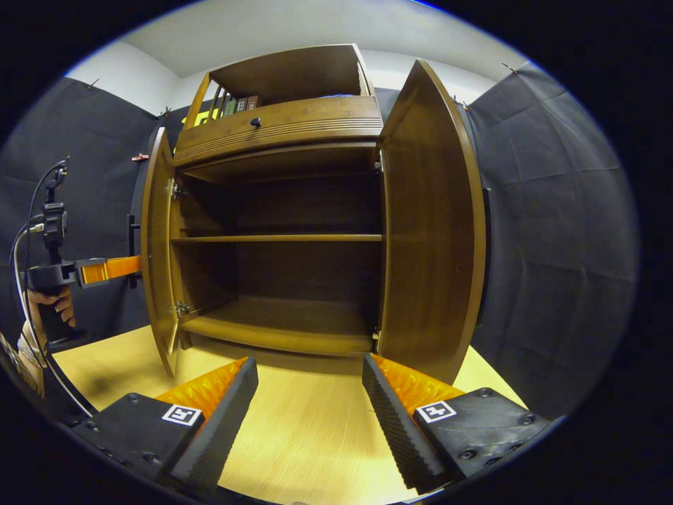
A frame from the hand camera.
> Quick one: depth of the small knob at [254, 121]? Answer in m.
0.405 meters
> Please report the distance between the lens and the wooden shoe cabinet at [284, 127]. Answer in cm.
41.5 centimeters
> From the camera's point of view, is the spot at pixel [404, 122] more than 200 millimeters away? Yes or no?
Yes
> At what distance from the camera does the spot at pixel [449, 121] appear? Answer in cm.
13.8 centimeters
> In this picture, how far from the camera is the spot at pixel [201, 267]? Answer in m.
0.589 meters
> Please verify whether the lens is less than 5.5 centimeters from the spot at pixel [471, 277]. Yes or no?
No
